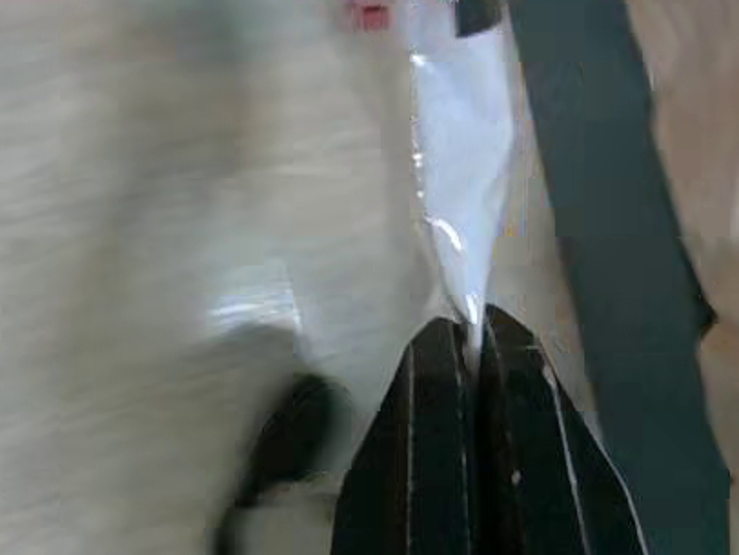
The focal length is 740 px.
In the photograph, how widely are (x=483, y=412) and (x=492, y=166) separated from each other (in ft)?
0.123

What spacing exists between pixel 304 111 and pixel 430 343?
0.587 metres

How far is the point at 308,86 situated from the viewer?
0.657 meters

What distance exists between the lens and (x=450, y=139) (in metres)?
0.104

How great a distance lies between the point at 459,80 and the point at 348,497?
0.060 metres

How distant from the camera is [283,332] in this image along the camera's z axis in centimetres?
64.6

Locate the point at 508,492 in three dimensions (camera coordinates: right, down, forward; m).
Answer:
(0.014, 0.021, 0.072)

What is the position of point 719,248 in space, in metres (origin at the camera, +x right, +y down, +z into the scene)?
(0.214, -0.018, 0.438)

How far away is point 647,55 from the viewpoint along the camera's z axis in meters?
0.471

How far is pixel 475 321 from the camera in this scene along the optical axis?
96 mm

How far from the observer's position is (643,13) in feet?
1.526

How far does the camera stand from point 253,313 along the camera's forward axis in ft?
2.107

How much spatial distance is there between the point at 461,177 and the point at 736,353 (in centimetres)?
42.0

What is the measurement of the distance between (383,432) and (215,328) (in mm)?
572

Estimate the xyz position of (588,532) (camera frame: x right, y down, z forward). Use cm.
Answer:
(2.1, 2.4, 6.8)

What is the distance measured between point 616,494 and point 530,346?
0.022m

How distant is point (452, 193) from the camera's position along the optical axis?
0.339 ft

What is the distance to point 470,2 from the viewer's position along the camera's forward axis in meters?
0.105
